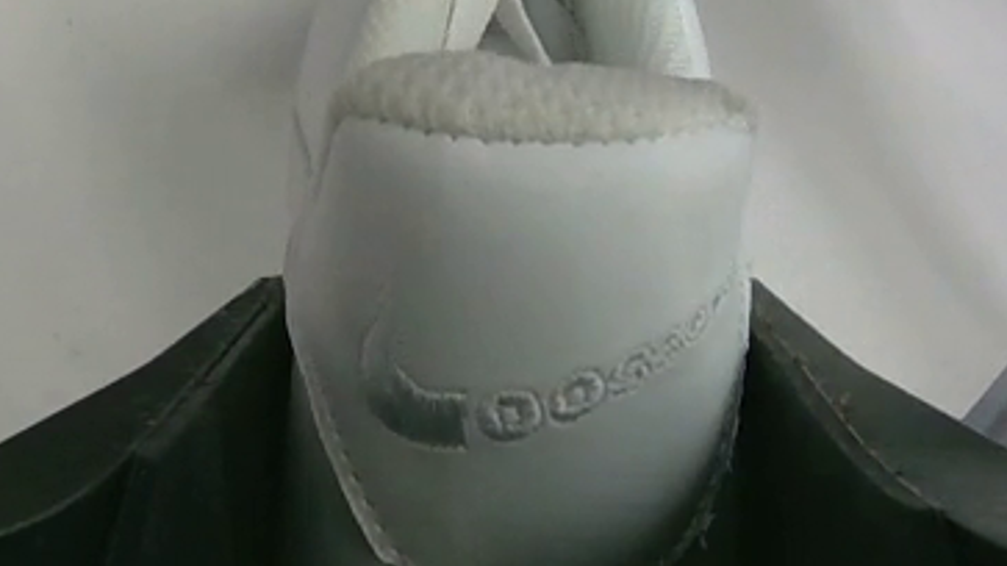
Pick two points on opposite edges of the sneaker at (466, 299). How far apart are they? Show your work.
Real size ≈ 5.1 cm
Edge pixels: (287, 299), (747, 299)
Size in pixels = 747 − 287 = 460 px
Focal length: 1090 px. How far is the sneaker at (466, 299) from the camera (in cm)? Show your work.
Depth = focal length × real size / size in pixels = 1090 × 5.1 / 460 = 12.1 cm
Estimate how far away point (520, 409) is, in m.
0.11
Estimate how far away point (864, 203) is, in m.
0.44
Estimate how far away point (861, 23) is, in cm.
47.7
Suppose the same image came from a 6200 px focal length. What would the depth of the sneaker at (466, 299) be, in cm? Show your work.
Depth = focal length × real size / size in pixels = 6200 × 5.1 / 460 = 68.7 cm
